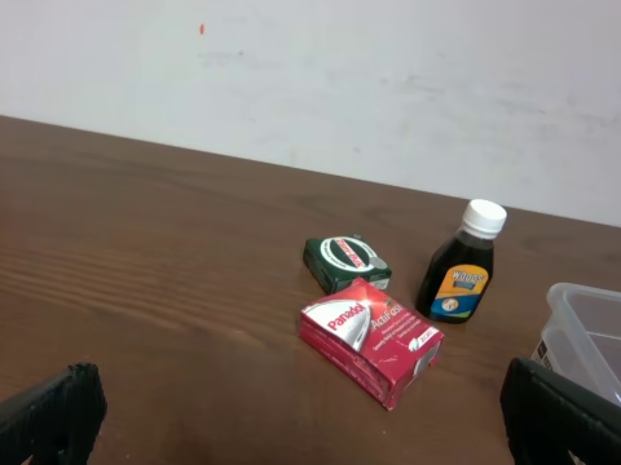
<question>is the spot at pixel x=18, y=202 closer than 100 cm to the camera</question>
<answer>Yes</answer>
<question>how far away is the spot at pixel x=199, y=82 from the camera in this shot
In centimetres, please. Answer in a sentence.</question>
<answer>The spot at pixel x=199, y=82 appears at a camera distance of 56.3 cm.</answer>
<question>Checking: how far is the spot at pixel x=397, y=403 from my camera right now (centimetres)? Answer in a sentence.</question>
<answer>The range from the camera to the spot at pixel x=397, y=403 is 29.6 cm.</answer>
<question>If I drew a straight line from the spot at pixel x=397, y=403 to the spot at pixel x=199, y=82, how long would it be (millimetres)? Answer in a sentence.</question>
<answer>A straight line from the spot at pixel x=397, y=403 to the spot at pixel x=199, y=82 would be 471 mm long.</answer>
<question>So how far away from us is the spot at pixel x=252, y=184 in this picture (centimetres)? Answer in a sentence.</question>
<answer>Relative to the camera, the spot at pixel x=252, y=184 sits at a depth of 55.3 cm.</answer>
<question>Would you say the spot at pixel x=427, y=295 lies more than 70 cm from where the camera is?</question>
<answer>No</answer>
